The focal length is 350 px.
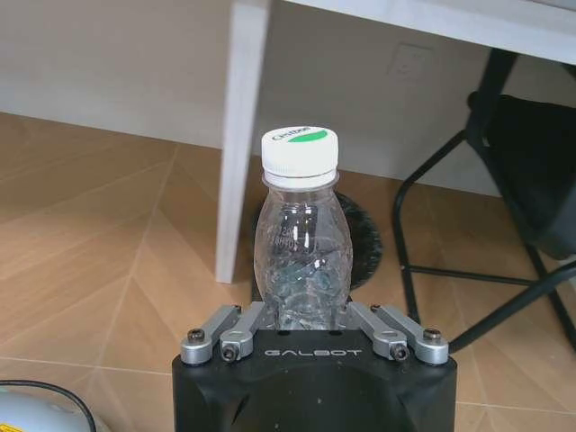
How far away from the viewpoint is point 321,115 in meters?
1.04

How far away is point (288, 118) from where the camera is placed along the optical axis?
41.05 inches

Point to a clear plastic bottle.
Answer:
[301,243]
